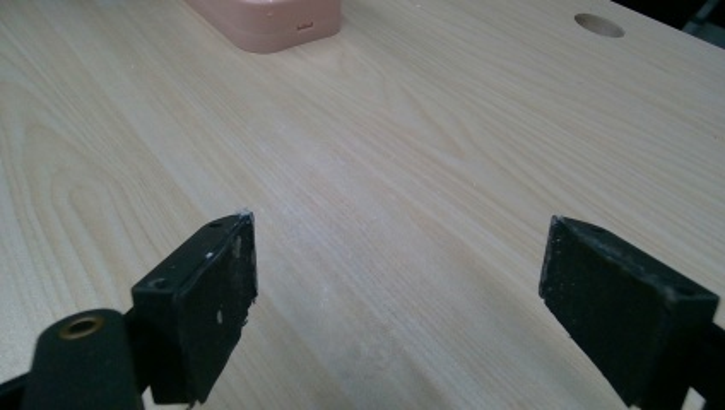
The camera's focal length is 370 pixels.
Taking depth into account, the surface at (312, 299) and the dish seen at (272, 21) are 7.3 inches apart.
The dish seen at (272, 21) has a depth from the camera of 9.4 inches.
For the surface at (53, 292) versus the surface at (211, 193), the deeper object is the surface at (211, 193).
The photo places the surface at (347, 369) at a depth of 5.1 inches.
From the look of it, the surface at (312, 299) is 5.7 inches from the camera.
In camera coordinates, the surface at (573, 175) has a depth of 8.4 inches.
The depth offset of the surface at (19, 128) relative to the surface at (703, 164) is -2.2 inches.
